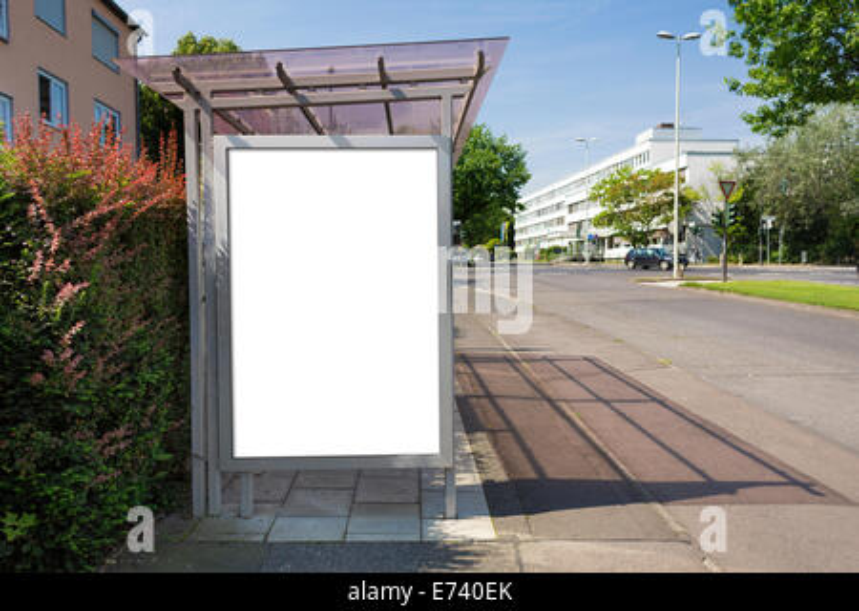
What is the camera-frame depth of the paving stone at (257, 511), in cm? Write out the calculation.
Edge pixels: (222, 510), (280, 509)
True span across the view: about 36.3 cm
Apparent span = sqrt((280 - 222)^2 + (510 - 509)^2) = 58 px
Focal length: about 690 px
Depth = focal length * true span / apparent span = 690 * 36.3 / 58 = 431.8 cm
